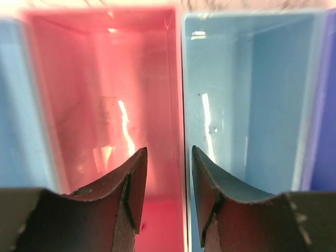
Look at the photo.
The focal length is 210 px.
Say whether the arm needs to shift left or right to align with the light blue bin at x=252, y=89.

Right.

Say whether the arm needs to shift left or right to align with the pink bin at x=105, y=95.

Left.

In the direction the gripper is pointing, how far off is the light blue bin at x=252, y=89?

Around 6.2 cm.

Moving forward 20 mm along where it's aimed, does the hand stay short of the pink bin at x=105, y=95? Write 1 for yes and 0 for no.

1

